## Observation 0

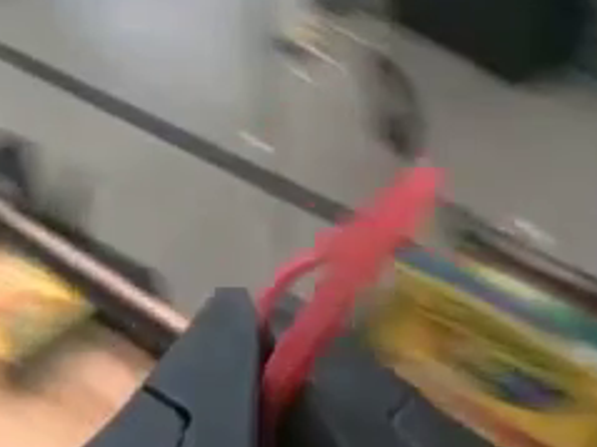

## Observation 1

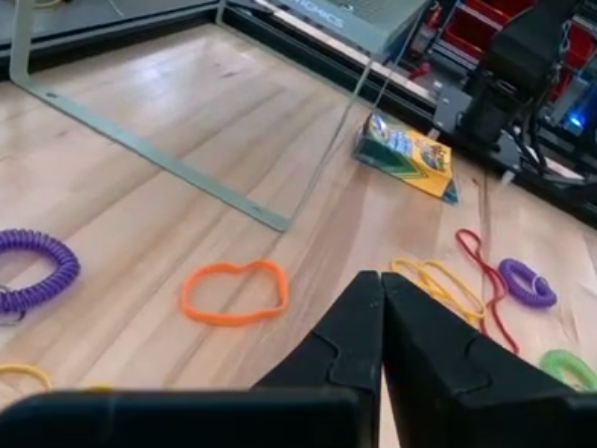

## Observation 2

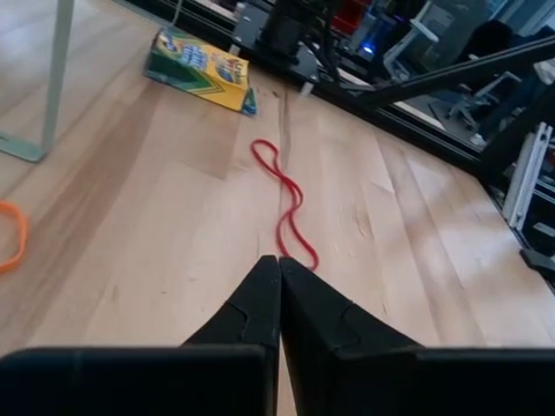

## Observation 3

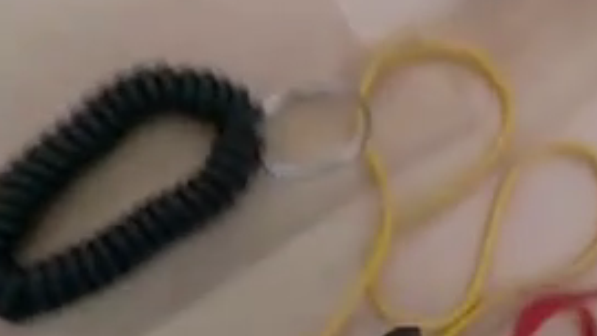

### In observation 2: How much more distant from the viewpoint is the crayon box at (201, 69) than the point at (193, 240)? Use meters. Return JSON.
{"result_m": 0.13}

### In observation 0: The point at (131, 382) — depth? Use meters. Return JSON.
{"result_m": 0.54}

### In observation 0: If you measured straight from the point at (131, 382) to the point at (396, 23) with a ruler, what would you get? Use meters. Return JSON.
{"result_m": 2.29}

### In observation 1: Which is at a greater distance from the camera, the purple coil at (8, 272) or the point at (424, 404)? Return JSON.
{"result": "purple coil at (8, 272)"}

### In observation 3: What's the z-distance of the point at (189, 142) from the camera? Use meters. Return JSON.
{"result_m": 0.15}

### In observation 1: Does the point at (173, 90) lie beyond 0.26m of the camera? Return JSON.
{"result": true}

